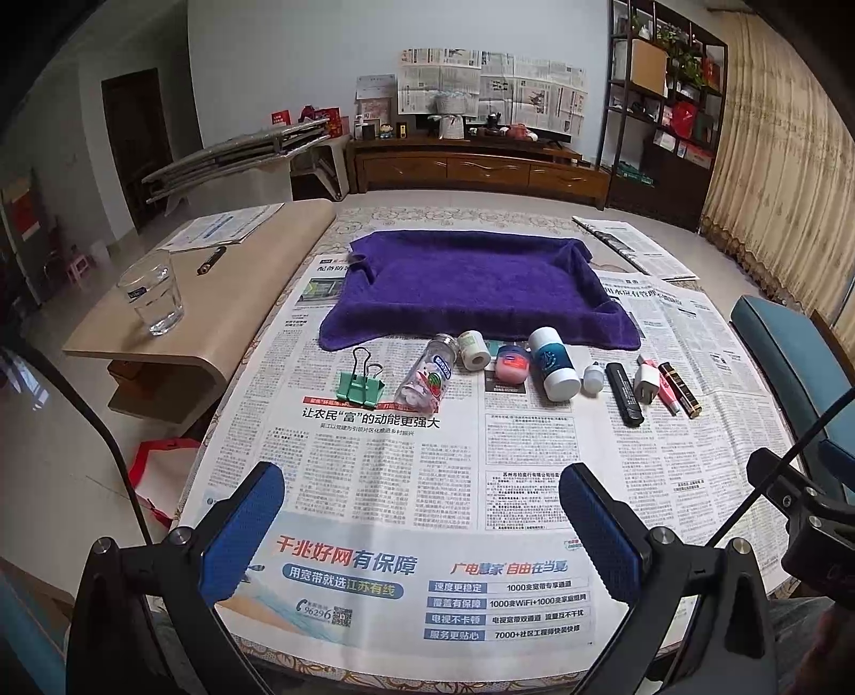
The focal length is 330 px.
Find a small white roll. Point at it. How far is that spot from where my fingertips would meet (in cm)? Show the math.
Where the fingertips would meet: at (421, 457), depth ≈ 13.1 cm
Small white roll: at (473, 348), depth ≈ 32.5 cm
Forward = object depth - fingertip depth = 32.5 - 13.1 = 19.4 cm
Right of the fingertips ≈ 5.1 cm
Down from the fingertips ≈ -5.8 cm
Distance = √(forward² + right² + down²) = √(19.4² + 5.1² + (-5.8)²) = 20.9 cm
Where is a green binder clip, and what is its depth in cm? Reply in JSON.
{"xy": [360, 389], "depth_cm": 31.0}
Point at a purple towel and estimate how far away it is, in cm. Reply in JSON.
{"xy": [414, 283], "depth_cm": 44.4}
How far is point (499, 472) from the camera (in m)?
0.263
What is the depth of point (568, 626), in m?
0.170
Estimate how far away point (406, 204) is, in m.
1.823
